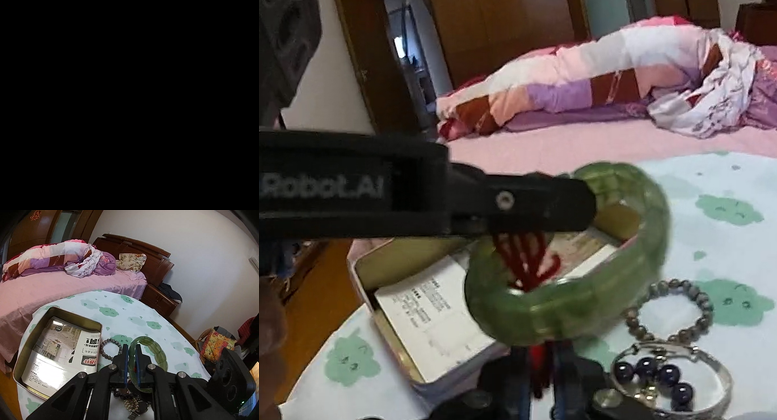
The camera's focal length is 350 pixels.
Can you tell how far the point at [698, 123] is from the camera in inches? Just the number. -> 33.0
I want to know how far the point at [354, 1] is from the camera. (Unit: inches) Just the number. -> 112.8
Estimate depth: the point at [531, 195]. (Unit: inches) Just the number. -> 3.9
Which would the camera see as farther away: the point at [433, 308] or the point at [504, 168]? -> point at [504, 168]
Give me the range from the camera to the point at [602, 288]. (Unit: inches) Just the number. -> 3.0
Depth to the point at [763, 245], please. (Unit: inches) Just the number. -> 9.1
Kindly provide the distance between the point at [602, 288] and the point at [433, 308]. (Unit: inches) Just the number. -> 8.2
